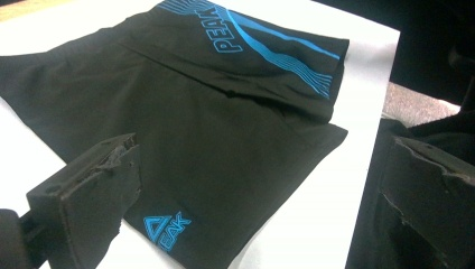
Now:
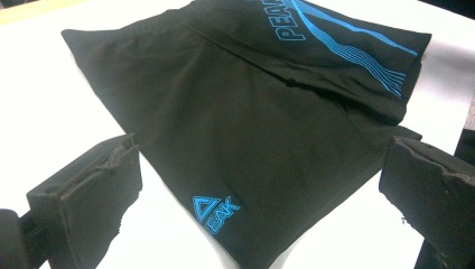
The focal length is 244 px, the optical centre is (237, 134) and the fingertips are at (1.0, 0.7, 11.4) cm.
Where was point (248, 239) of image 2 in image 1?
[201, 250]
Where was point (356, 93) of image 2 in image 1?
[291, 98]
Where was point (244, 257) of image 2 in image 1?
[199, 268]
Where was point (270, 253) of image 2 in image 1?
[224, 260]
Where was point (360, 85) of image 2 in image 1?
[293, 91]
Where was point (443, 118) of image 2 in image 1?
[364, 112]
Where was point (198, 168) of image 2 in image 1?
[147, 188]
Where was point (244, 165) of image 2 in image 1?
[193, 178]
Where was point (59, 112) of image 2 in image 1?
out of view
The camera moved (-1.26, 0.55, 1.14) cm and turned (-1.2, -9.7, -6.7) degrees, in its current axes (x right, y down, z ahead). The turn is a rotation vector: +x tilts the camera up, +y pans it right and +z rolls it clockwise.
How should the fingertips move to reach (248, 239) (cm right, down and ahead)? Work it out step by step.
Match in image 1: (201, 250)
Lens distortion: small
Corrected for the turn = (201, 250) rotated by (1.2, 9.7, 6.7) degrees = (230, 240)
Parallax in x = 230 - 248 = -18 px
Pixels from centre = 230 - 237 = -7 px
Depth = (focal length × move right - pixels from centre × move ahead) / parallax = (244 × (-1.26) - (-7) × 1.14) / (-18) = (-307.44 - (-7.98)) / (-18) = -299.46 / (-18) = 16.6 cm
Right of the camera = (x - centre x) × depth / focal length = (248 - 237) × 16.6 / 244 = 0.7 cm
Down from the camera = (y - centre y) × depth / focal length = (239 - 134) × 16.6 / 244 = 7.1 cm
From the fingertips = (right, down, depth) - fingertips = (0.7, 7.1, 16.6) - (1.0, 0.7, 11.4) = (-0.3, 6.4, 5.2) cm
Between the fingers? no
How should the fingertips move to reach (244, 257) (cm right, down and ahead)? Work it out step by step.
Match in image 1: (199, 268)
Lens distortion: small, but the parallax is too slight for a reliable depth
Depth by eye ≈ 16.1 cm
Right of the camera = (x - centre x) × depth / focal length = (244 - 237) × 16.1 / 244 = 0.5 cm
Down from the camera = (y - centre y) × depth / focal length = (257 - 134) × 16.1 / 244 = 8.1 cm
From the fingertips = (right, down, depth) - fingertips = (0.5, 8.1, 16.1) - (1.0, 0.7, 11.4) = (-0.5, 7.4, 4.7) cm
Between the fingers? no
